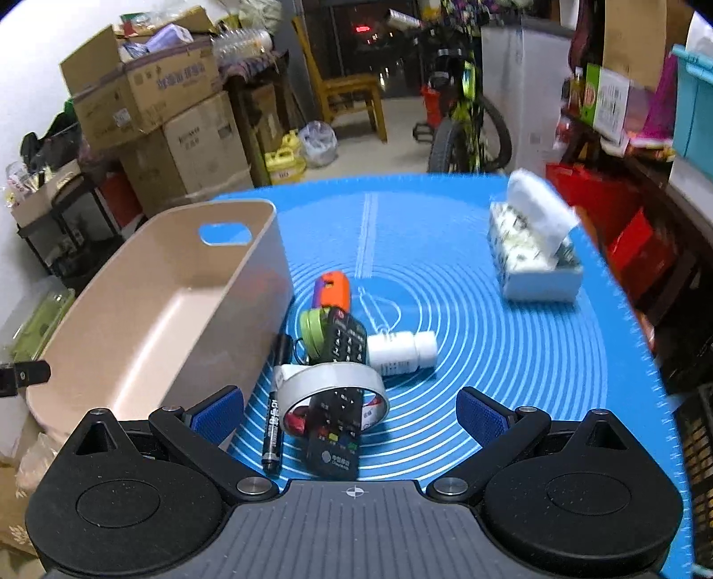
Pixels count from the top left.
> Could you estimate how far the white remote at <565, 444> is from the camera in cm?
The camera can't see the white remote from here.
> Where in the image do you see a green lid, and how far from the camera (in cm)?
<312, 327>, 29.8 cm
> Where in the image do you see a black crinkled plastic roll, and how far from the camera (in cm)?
I'd need a view that shows the black crinkled plastic roll, and this one doesn't.
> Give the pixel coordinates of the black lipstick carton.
This image doesn't seem to have a black lipstick carton in it.
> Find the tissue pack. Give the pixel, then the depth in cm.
<534, 249>, 31.2 cm
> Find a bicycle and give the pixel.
<468, 111>
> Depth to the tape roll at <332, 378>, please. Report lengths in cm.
Estimated at 21.3 cm.
